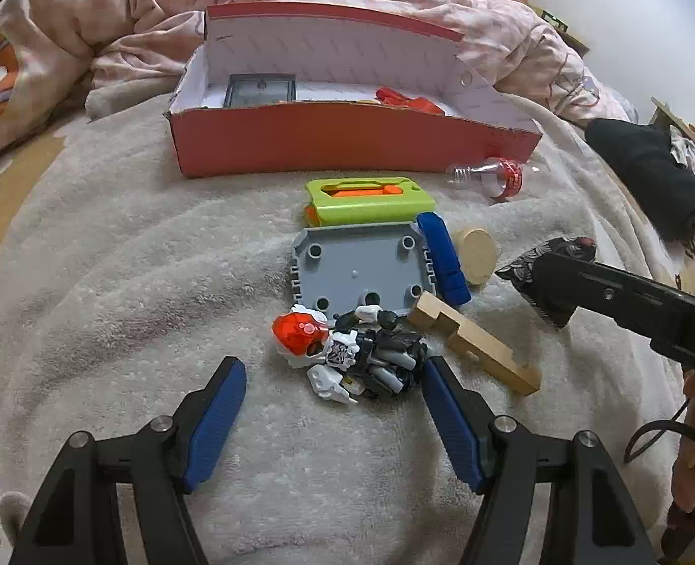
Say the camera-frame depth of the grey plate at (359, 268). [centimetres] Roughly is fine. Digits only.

14

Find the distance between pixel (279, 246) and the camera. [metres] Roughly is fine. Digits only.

0.14

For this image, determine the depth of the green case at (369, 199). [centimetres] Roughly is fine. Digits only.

16

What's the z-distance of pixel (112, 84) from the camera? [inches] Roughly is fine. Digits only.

8

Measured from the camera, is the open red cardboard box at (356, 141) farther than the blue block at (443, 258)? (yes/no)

Yes

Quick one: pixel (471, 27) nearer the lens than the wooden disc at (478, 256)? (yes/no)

No

